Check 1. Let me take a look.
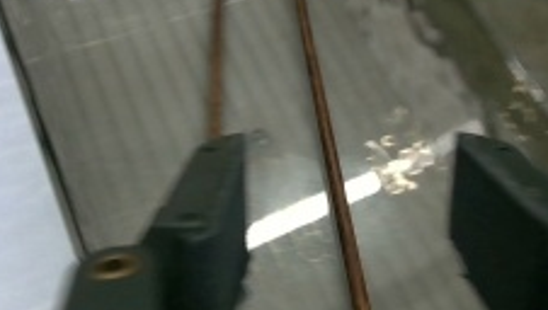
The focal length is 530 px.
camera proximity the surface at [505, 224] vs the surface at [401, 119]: The surface at [505, 224]
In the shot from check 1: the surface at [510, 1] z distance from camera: 21.4 cm
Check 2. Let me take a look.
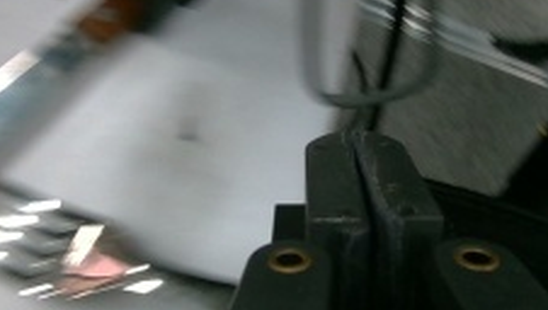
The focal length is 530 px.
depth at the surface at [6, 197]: 15.5 cm
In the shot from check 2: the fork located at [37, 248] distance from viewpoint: 15.0 cm
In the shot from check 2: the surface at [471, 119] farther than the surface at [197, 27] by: 91.7 cm
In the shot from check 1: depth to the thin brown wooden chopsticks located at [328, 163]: 23.8 cm
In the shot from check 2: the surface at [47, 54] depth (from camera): 17.8 cm
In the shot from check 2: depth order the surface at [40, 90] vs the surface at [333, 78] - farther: The surface at [333, 78]
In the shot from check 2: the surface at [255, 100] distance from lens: 19.0 cm
